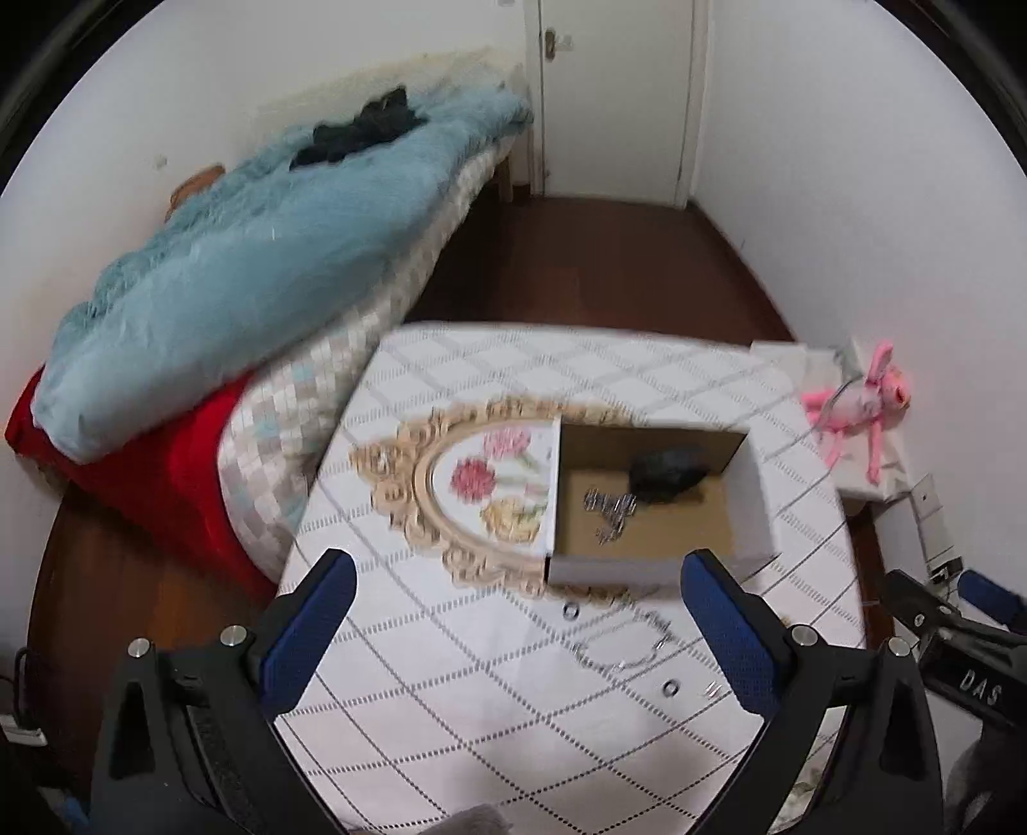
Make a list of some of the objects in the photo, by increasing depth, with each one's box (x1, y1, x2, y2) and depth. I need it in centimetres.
1. silver chain bracelet: [571, 610, 681, 674]; 28.3 cm
2. open cardboard box: [549, 422, 775, 585]; 33.2 cm
3. bed: [6, 49, 526, 597]; 35.1 cm
4. black clothing: [290, 85, 426, 170]; 104.4 cm

